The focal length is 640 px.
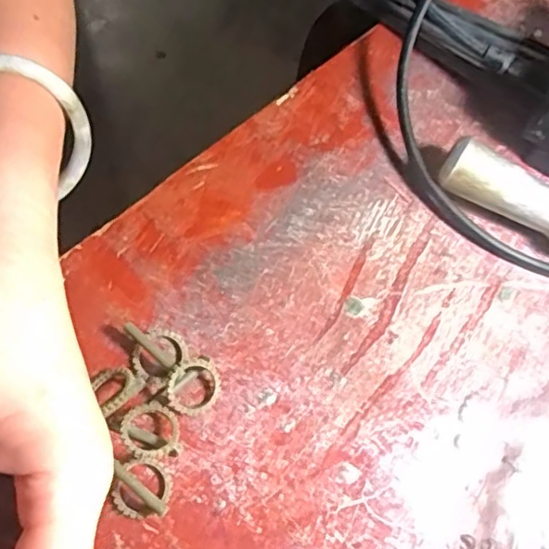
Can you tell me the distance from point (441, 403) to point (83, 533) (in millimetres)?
152

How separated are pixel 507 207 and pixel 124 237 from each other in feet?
0.541

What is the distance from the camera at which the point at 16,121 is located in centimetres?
22.1

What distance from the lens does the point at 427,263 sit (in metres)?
0.282

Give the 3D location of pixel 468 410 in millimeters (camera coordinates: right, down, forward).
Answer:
(77, 55, 259)

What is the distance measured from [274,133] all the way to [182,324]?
102 mm

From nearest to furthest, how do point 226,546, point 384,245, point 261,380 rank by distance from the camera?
point 226,546 < point 261,380 < point 384,245

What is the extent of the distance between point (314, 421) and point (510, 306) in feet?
0.325

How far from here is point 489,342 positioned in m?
0.272

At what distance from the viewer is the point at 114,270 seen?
0.875 feet

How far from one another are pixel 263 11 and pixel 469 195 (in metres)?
1.176

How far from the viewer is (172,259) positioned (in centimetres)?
27.2

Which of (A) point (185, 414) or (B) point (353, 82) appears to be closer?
(A) point (185, 414)

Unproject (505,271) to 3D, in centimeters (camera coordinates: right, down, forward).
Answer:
(10.0, -0.1, 28.5)

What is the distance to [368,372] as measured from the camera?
261 millimetres

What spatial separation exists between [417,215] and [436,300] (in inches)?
1.58

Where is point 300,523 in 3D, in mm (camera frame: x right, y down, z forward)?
(10, 94, 236)

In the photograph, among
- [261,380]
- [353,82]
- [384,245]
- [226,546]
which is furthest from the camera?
[353,82]

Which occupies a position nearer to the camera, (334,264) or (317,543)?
(317,543)

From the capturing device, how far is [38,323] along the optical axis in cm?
17.5

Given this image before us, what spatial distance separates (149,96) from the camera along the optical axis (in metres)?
1.284

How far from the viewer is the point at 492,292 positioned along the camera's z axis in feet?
0.923

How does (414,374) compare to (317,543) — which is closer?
(317,543)
